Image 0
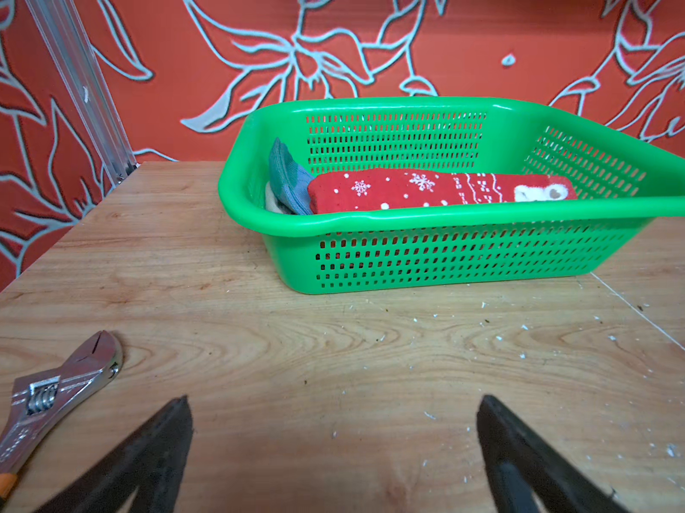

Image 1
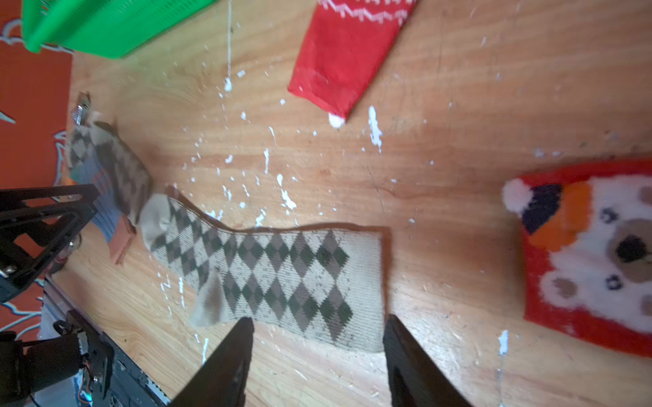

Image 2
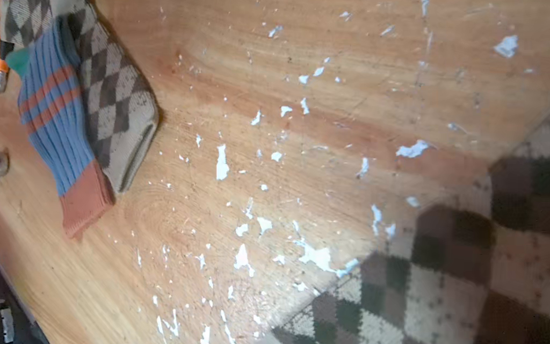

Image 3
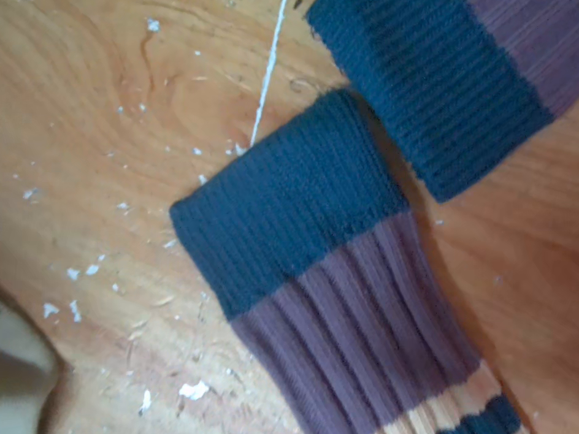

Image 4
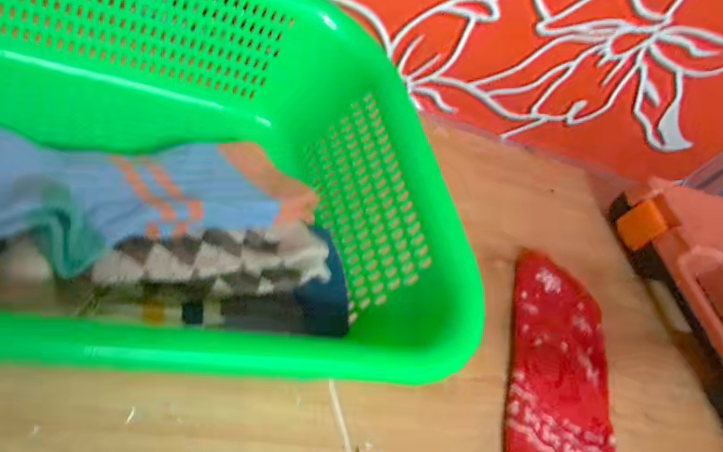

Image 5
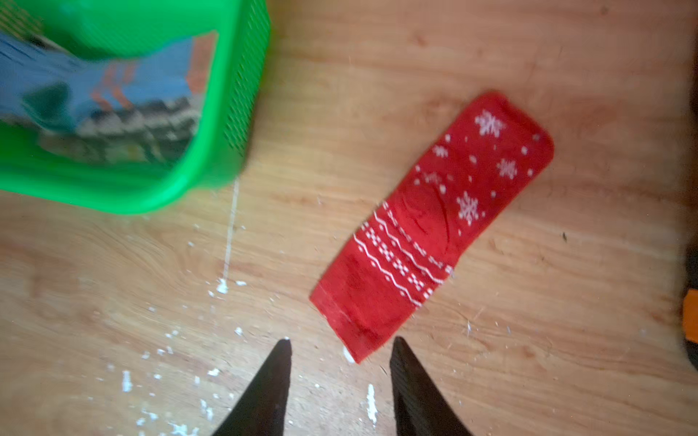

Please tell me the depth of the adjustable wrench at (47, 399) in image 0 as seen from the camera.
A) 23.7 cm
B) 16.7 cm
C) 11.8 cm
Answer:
B
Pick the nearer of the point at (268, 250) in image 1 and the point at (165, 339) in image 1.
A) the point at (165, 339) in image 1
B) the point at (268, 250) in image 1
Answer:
B
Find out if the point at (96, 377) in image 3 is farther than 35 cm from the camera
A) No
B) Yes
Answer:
A
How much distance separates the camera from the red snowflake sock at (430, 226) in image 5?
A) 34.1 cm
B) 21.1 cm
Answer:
B
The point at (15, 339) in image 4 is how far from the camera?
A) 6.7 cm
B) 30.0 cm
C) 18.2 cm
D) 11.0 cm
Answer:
C
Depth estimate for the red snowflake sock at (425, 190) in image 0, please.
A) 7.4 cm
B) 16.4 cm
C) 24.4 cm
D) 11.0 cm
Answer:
C
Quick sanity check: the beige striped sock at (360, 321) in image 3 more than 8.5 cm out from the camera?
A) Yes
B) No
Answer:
A
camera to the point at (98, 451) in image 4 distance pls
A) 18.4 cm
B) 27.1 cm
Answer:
B
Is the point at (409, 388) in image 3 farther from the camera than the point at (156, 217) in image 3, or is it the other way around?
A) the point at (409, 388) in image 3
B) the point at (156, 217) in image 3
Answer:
B
